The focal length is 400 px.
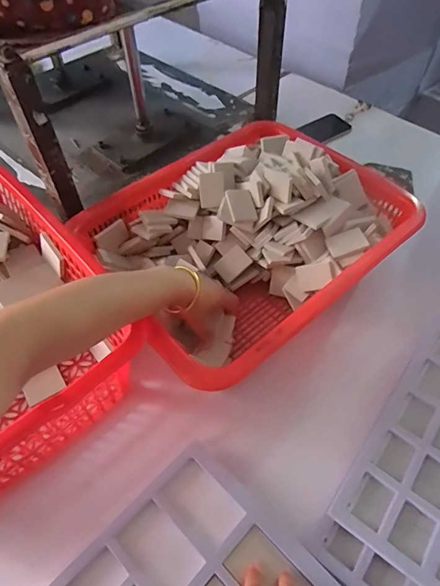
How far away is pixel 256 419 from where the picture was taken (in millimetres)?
560

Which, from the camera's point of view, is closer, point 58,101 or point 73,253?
point 73,253

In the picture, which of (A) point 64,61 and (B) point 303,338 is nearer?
(B) point 303,338

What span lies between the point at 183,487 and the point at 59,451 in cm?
17.2

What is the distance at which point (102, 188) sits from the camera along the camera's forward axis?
0.741 m

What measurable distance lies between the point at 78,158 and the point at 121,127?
125mm

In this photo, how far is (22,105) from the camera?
0.499 m

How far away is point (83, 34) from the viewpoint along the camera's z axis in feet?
1.651

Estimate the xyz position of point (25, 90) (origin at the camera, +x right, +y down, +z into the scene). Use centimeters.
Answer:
(-23.4, -24.4, 48.6)

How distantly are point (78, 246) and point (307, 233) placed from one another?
0.343 metres

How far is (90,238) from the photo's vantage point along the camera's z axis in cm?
63.4

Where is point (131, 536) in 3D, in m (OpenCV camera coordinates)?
(-0.100, 0.273, 0.452)

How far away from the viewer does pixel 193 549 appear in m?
0.443

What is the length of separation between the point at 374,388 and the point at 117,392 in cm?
37.1

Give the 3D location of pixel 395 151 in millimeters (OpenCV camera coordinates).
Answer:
(386, -311, 887)

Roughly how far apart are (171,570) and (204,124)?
2.601ft

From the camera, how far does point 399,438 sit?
517mm

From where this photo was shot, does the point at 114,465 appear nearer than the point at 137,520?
No

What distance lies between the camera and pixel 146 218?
64.5 cm

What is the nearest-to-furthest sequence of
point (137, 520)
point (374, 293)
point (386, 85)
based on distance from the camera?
1. point (137, 520)
2. point (374, 293)
3. point (386, 85)

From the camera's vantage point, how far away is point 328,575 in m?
0.435

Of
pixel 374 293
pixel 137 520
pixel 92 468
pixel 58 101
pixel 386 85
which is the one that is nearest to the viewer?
pixel 137 520

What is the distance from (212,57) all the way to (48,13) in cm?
85.5
